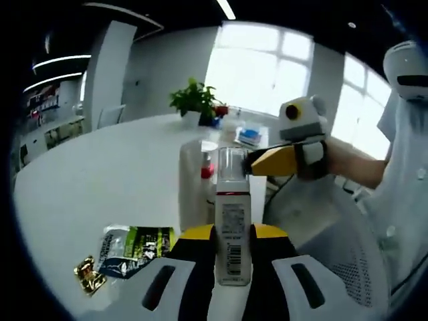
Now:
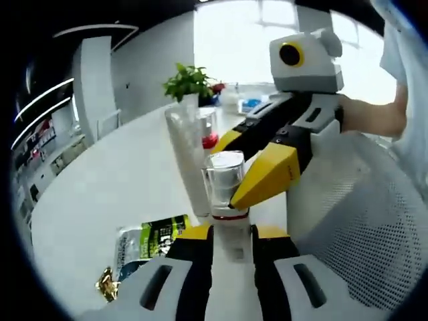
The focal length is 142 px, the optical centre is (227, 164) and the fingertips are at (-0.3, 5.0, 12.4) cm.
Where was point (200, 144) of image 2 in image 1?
[199, 172]
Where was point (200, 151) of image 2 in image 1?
[198, 179]
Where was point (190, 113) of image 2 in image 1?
[196, 147]
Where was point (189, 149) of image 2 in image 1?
[191, 174]
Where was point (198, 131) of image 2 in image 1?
[200, 161]
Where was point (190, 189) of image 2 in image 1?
[182, 208]
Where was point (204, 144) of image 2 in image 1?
[203, 173]
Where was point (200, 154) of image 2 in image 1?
[199, 181]
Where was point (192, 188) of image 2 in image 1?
[185, 207]
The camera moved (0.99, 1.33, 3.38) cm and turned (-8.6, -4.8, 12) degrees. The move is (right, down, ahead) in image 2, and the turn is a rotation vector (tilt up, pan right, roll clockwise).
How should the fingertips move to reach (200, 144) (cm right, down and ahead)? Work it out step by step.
Same point in image 1: (199, 172)
Lens distortion: too large to triangulate
Depth by eye ≈ 16.6 cm
Right of the camera = (x − centre x) × depth ÷ focal length = (200 − 227) × 16.6 ÷ 142 = -3.2 cm
Down from the camera = (y − centre y) × depth ÷ focal length = (144 − 164) × 16.6 ÷ 142 = -2.3 cm
Offset = (right, down, depth) − fingertips = (-3.2, -2.3, 16.6) − (-0.3, 5.0, 12.4) = (-2.9, -7.3, 4.2) cm
Would closing now pinch that exact spot? no
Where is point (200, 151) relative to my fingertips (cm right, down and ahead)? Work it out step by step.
Same point in image 1: (198, 179)
Lens distortion: small
Without the rotation = (198, 179) rotated by (8.6, 4.8, -12) degrees = (212, 162)
Disparity in x = 212 − 200 = 12 px
Pixels from centre = 212 − 227 = -15 px
Depth = (focal length × move right − pixels from centre × move ahead) ÷ disparity = (142 × 0.99 − (-15) × 3.38) ÷ 12 = (140.58 − (-50.7)) ÷ 12 = 191.28 ÷ 12 = 15.9 cm
Right of the camera = (x − centre x) × depth ÷ focal length = (200 − 227) × 15.9 ÷ 142 = -3.0 cm
Down from the camera = (y − centre y) × depth ÷ focal length = (151 − 164) × 15.9 ÷ 142 = -1.5 cm
Offset = (right, down, depth) − fingertips = (-3.0, -1.5, 15.9) − (-0.3, 5.0, 12.4) = (-2.7, -6.5, 3.5) cm
Would closing now pinch that exact spot? no
